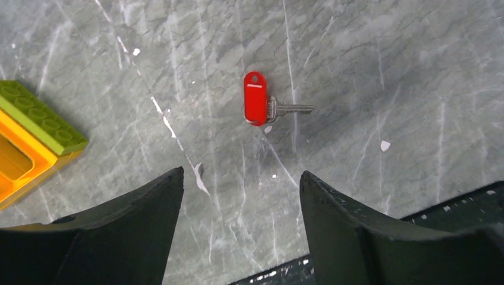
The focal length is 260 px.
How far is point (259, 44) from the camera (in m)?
0.225
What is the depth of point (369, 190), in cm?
24.2
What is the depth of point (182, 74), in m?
0.238
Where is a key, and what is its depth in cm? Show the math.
Pixel: (279, 109)
Edge pixels: (268, 109), (311, 111)
Size in pixels = sqrt((311 - 268)**2 + (111 - 109)**2) = 43 px
Physical size ~ 3.9 cm
Distance = focal length * physical size / size in pixels = 260 * 3.9 / 43 = 23.6 cm
